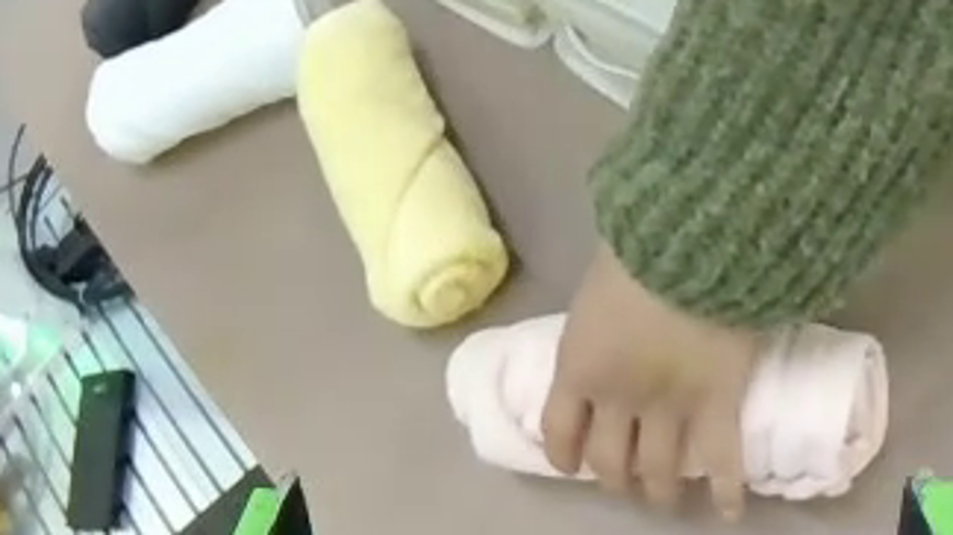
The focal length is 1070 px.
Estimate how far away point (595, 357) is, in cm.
45.5
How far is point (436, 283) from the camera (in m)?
0.601
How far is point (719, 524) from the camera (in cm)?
54.3
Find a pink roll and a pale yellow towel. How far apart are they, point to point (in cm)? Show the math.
Pink roll: at (813, 421), depth ≈ 45.9 cm
Pale yellow towel: at (410, 201), depth ≈ 61.6 cm
Gap across the image ≈ 22.5 cm
Depth gap = 61.6 - 45.9 = 15.7 cm
Straight-line distance = √(gap across the image² + depth gap²) = √(22.5² + 15.7²) = 27.4 cm
